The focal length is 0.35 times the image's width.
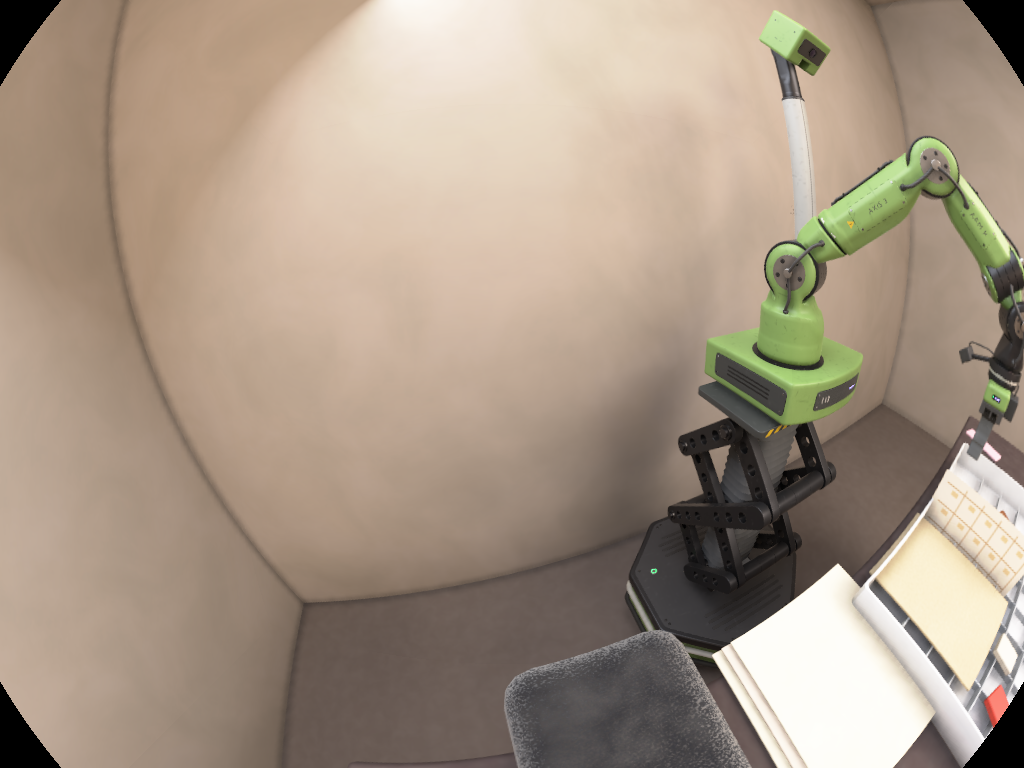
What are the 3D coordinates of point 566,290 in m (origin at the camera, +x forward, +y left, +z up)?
(0.838, -0.132, 0.227)

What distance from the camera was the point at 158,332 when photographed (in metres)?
0.632

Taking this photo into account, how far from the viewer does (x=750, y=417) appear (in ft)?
1.727

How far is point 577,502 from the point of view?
3.728 feet

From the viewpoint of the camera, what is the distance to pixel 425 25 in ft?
1.645

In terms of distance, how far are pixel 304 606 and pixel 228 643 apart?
1.687 feet

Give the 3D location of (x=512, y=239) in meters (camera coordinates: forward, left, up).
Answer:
(0.764, -0.001, 0.328)

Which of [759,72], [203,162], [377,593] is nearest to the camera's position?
[203,162]

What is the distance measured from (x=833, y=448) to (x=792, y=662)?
72.69 inches

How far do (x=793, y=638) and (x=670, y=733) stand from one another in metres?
0.244

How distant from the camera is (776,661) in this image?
0.794 feet

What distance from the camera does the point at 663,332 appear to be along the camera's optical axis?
0.940m

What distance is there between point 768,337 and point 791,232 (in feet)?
2.560

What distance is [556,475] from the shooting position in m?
1.067

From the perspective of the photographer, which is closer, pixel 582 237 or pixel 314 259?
pixel 314 259

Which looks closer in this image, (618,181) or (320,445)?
(618,181)

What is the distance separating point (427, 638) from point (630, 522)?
86.6cm

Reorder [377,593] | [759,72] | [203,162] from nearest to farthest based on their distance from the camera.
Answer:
1. [203,162]
2. [759,72]
3. [377,593]

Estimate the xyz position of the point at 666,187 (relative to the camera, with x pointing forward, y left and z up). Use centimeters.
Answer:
(77.1, -40.1, 51.1)

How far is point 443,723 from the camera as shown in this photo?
2.328 ft

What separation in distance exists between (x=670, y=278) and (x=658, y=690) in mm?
920

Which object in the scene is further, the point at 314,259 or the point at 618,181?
the point at 618,181

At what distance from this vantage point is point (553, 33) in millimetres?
557
